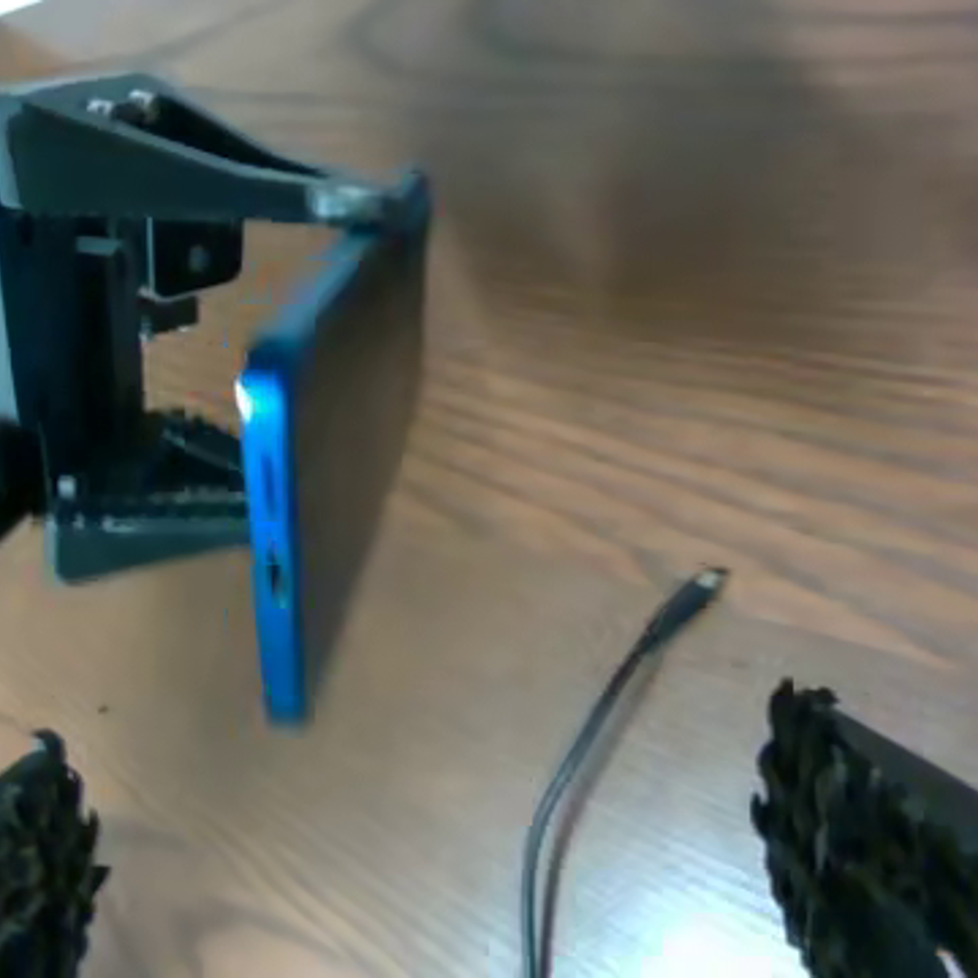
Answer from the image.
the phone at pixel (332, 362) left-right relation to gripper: left
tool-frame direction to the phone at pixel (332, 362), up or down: up
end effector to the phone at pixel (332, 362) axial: 6.6 centimetres
